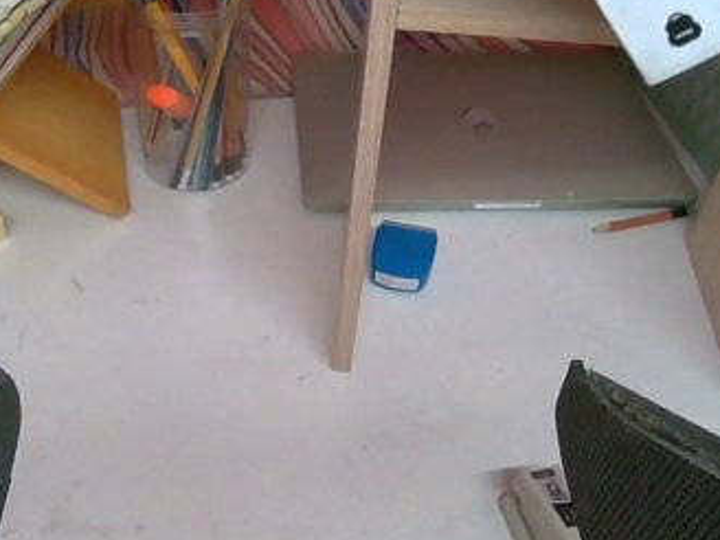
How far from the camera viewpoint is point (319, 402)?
20.59 inches

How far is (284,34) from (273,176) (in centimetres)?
16.0

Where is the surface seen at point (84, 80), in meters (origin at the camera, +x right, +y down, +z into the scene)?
(-0.227, -0.156, 0.696)

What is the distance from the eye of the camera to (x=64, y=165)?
0.594 m

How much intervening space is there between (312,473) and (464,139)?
1.082 ft

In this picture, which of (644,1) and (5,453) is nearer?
(5,453)

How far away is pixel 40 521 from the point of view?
45.1 cm

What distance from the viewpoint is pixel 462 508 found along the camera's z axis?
48.0cm

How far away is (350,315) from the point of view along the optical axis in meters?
0.506

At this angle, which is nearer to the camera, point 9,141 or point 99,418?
point 99,418

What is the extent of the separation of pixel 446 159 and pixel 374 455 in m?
0.275

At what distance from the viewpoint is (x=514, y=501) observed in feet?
1.550

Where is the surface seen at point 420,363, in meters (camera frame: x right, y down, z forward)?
(0.037, 0.059, 0.552)

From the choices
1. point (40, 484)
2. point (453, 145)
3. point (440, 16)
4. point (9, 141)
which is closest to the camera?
point (440, 16)

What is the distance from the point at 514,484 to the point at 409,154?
303 mm

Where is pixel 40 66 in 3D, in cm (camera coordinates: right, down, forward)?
(-24.7, -15.7, 65.1)

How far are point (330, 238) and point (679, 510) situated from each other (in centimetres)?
52.8

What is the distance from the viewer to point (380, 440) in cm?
50.7

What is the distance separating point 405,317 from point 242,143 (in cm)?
19.4

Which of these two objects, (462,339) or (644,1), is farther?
(462,339)

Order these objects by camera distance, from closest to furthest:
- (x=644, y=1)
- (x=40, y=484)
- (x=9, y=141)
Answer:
(x=644, y=1), (x=40, y=484), (x=9, y=141)

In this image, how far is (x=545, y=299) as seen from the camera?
602 millimetres

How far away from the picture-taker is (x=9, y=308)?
21.84 inches
